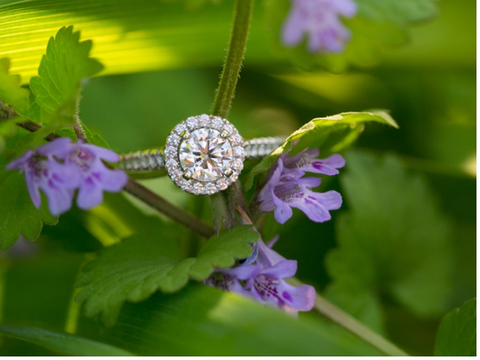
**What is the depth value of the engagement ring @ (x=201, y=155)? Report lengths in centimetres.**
8.4 cm

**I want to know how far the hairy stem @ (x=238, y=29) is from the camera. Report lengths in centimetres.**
7.8 cm

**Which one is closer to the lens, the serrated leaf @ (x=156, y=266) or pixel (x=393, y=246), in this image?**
The serrated leaf @ (x=156, y=266)

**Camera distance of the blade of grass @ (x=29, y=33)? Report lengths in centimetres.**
9.5 cm

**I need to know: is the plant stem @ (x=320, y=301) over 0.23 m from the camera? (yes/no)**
No

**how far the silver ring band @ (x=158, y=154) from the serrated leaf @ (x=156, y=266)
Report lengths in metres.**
0.015 m

